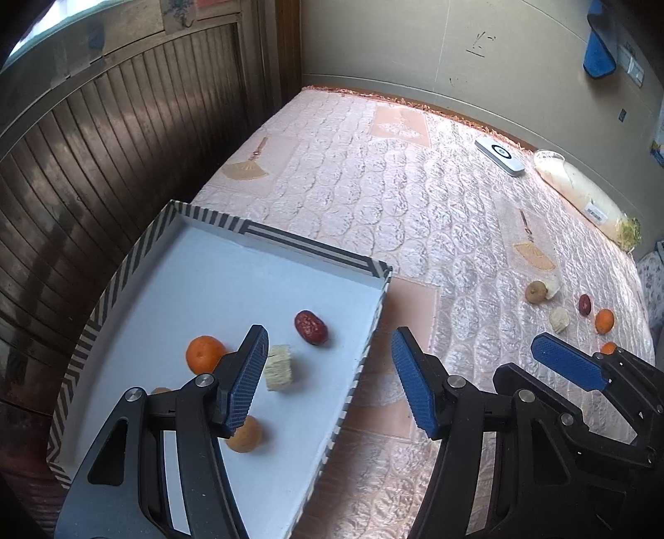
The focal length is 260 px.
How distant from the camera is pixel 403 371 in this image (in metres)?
0.100

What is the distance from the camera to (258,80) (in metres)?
0.477

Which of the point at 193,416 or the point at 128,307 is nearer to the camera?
the point at 193,416

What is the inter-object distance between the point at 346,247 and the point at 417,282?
7.5 cm

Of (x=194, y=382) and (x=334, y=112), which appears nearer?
(x=194, y=382)

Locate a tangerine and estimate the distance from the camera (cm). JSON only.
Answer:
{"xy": [203, 353], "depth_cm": 15.6}

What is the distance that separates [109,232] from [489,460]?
496 millimetres

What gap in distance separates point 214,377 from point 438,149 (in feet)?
1.345

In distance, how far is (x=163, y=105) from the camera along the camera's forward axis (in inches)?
10.53

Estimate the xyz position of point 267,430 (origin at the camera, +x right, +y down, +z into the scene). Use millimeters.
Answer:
(-43, 114, 154)

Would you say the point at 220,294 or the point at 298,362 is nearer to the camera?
the point at 298,362

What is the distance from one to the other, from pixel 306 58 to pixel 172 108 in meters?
0.462

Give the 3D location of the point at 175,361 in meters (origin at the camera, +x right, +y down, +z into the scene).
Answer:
(-0.126, 0.075, 0.175)

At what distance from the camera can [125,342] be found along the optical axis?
0.581 ft

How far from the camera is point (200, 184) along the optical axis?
17.22 inches

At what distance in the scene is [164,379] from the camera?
0.166 metres

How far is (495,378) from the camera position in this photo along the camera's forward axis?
0.102 meters

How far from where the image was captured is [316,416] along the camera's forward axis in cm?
16.1

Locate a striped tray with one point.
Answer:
[103,299]
